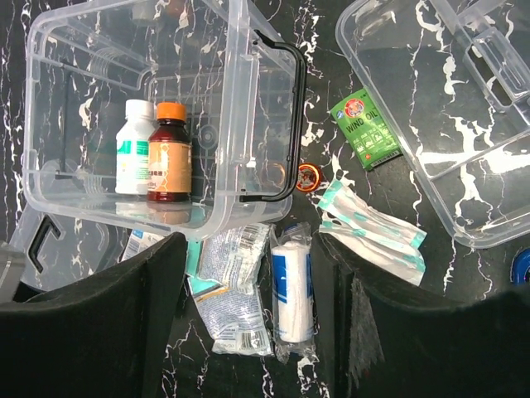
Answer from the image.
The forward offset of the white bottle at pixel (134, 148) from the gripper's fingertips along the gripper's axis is 0.174 meters.
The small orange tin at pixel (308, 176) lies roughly 0.152 meters from the fingertips.
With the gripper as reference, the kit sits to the left.
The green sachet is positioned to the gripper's right.
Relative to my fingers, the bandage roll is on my right.
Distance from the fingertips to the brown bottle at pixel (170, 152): 0.196 meters.
